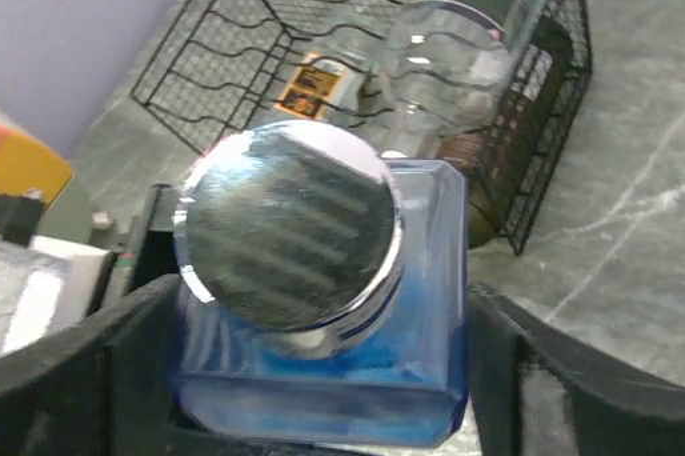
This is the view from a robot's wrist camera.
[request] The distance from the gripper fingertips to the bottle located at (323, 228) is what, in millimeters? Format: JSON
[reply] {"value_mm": 43}
